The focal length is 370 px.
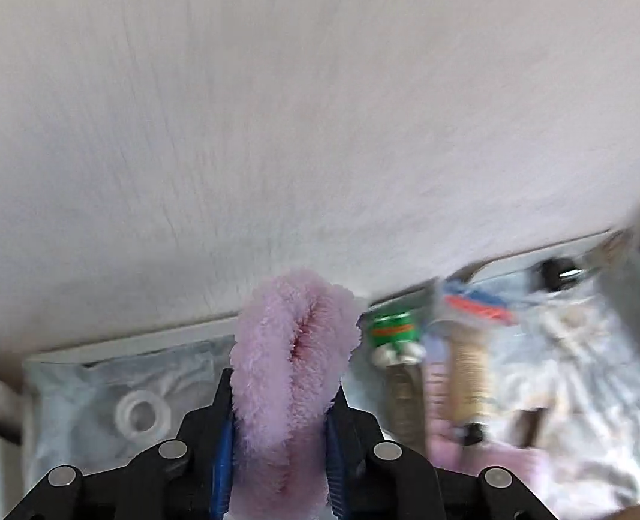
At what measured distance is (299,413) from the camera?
9.0 centimetres

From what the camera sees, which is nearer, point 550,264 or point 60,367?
point 60,367

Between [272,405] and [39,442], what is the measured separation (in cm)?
18.1

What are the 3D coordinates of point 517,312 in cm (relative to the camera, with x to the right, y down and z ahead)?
(16.8, 3.8, 27.5)

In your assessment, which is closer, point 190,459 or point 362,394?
point 190,459

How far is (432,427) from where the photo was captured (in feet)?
0.661

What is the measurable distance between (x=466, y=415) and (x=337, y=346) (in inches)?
6.26

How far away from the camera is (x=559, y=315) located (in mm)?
281

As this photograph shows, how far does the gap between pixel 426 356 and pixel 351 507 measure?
188 millimetres

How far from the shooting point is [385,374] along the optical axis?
0.761ft

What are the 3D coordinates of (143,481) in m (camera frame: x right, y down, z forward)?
(-0.034, 0.043, 0.056)

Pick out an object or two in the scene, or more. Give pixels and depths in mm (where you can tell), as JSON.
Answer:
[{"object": "clear tape ring", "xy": [142, 412]}, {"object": "green-capped bottle", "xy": [392, 334], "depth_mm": 245}, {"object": "fluffy pink scrunchie", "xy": [290, 388], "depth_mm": 91}, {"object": "clear plastic container", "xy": [137, 349]}, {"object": "white wall", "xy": [281, 101]}]

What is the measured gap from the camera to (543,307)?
0.284 m

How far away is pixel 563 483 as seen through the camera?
17.9cm

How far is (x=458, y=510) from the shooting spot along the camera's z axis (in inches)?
2.34

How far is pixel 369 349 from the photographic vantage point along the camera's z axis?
9.62 inches

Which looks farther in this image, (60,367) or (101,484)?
(60,367)
